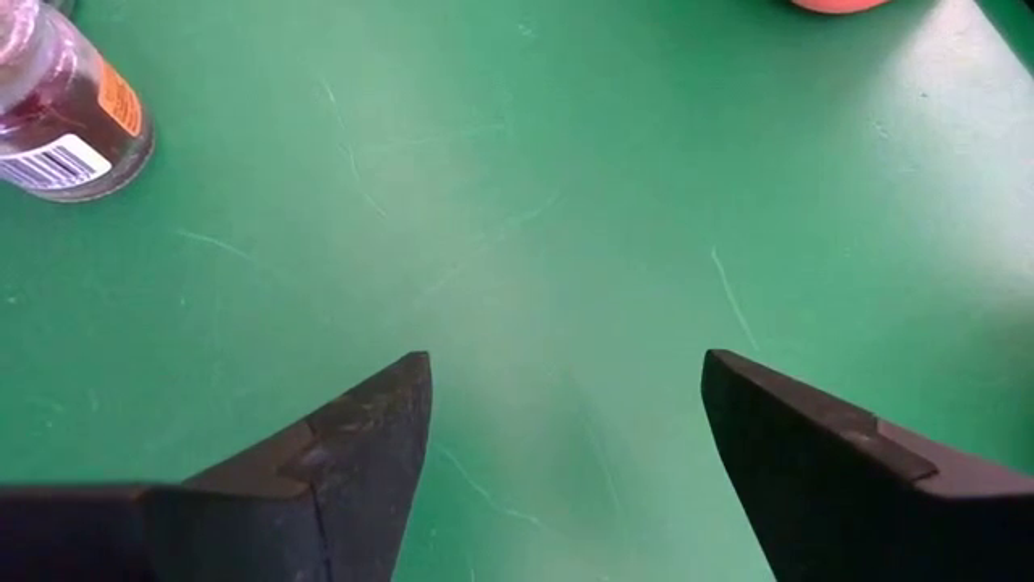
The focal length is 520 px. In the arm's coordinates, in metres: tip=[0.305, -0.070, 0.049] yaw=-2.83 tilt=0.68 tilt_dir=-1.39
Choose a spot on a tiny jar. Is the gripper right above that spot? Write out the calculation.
Tiny jar: pixel (67, 105)
Where the gripper would land: (530, 404)
Error right in the image ≈ -0.120 m
Error up in the image ≈ 0.066 m
Image right, in the arm's axes = (cos(yaw), sin(yaw)) = (cos(-2.83), sin(-2.83)) = (-0.952, -0.307)
Image up, in the arm's axes = (-sin(yaw), cos(yaw)) = (0.307, -0.952)
Move = error right × image right + error up × image up = -0.120 × (-0.952, -0.307) + 0.066 × (0.307, -0.952) = (0.135, -0.026) m
Goal = tip + move = (0.305, -0.070) + (0.135, -0.026) = (0.440, -0.096) m
Distance to move = √(0.135² + (-0.026)²) = 0.137 m
Lined up (within 0.02 m)? 0.137 ≥ 0.02, so no
